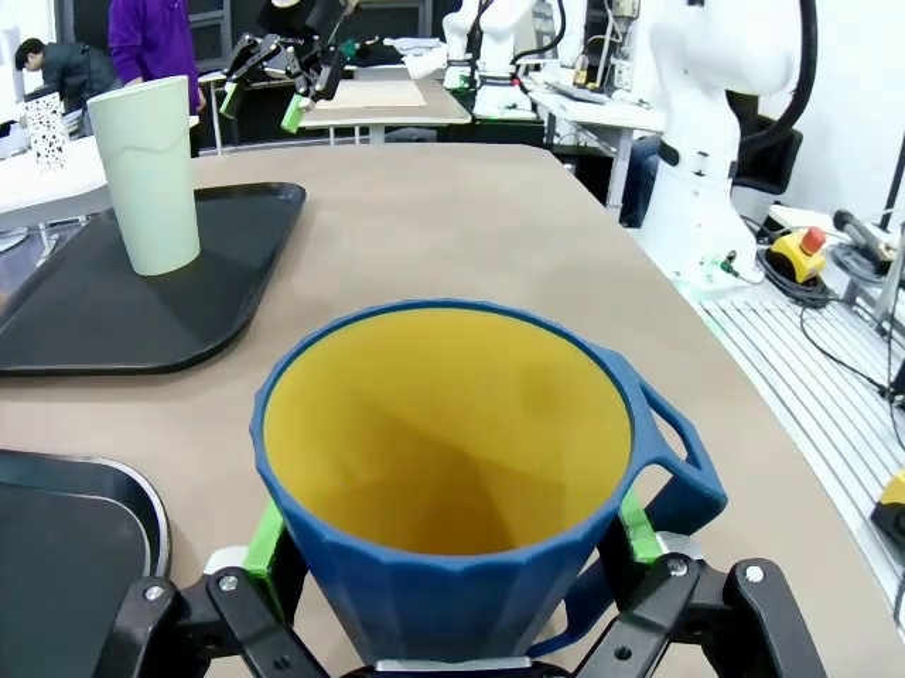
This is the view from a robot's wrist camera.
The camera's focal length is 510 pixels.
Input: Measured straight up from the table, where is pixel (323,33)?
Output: 182 mm
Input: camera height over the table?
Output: 182 mm
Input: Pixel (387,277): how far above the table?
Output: 0 mm
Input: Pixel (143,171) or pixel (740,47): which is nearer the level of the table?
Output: Pixel (143,171)
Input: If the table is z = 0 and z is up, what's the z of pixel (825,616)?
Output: 0 mm
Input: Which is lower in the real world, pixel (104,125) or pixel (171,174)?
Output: Pixel (171,174)
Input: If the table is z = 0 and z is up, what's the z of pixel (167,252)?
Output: 18 mm
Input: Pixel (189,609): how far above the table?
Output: 88 mm
